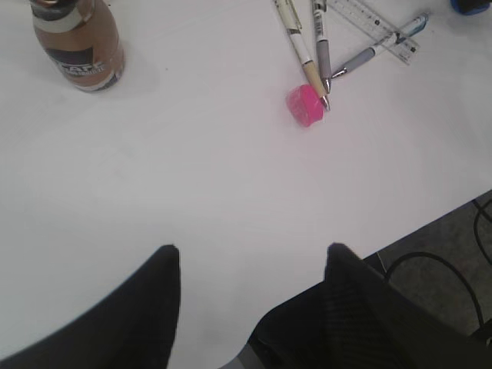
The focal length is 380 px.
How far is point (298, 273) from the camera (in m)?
0.378
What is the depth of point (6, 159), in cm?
33.4
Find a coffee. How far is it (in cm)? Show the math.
Pixel: (77, 42)
Endpoints: (43, 48), (119, 38)
Apparent size = √((119 − 43)² + (48 − 38)²) = 77 px
True size ≈ 5.5 cm
Depth = focal length × true size ÷ apparent size = 380 × 5.5 ÷ 77 = 27.1 cm
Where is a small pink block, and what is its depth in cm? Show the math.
Pixel: (304, 104)
Endpoints: (294, 88), (314, 122)
Apparent size = √((314 − 294)² + (122 − 88)²) = 39 px
True size ≈ 3.9 cm
Depth = focal length × true size ÷ apparent size = 380 × 3.9 ÷ 39 = 38.0 cm
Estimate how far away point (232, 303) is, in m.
0.362
